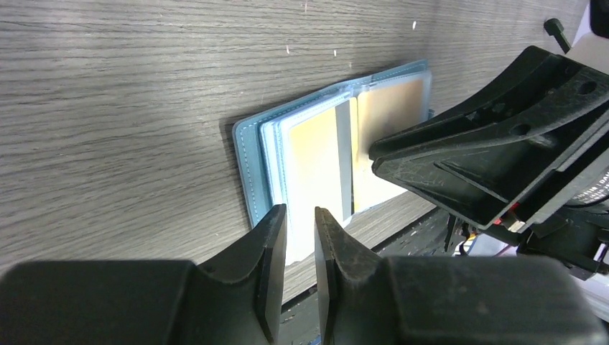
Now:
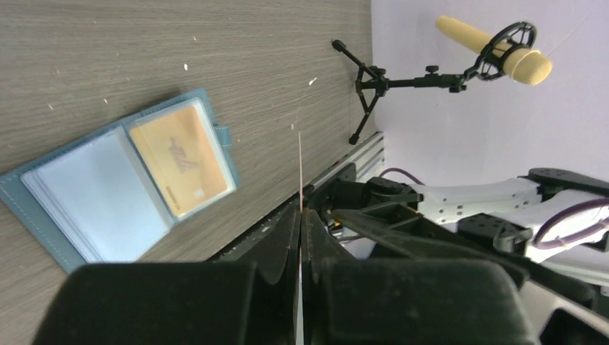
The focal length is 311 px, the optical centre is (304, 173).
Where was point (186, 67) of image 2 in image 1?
[414, 25]
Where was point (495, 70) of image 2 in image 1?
out of view
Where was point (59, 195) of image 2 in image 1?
[274, 162]
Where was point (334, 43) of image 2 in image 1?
[548, 23]
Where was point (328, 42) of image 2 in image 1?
[542, 21]
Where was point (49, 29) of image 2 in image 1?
out of view
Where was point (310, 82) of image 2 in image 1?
hidden
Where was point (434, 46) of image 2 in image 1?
out of view
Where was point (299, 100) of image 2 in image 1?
hidden
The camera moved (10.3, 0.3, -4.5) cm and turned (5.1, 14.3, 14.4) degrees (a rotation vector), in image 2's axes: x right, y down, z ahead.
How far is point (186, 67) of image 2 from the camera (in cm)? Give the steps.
Same point in image 1: (414, 25)
Lens distortion: small
Corrected for the turn = (414, 25) rotated by (-5.1, -14.3, -14.4) degrees = (297, 51)
Shift in x = 297 - 186 = 111 px
Pixels from centre = 297 - 304 = -7 px
Depth = (focal length * move right - pixels from centre * move ahead) / shift = (311 * 10.3 - (-7) * (-4.5)) / 111 = (3203.3 - 31.5) / 111 = 3171.8 / 111 = 28.6 cm
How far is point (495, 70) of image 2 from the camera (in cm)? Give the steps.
Same point in image 1: out of view, so can't triangulate
Depth by eye: about 51.7 cm
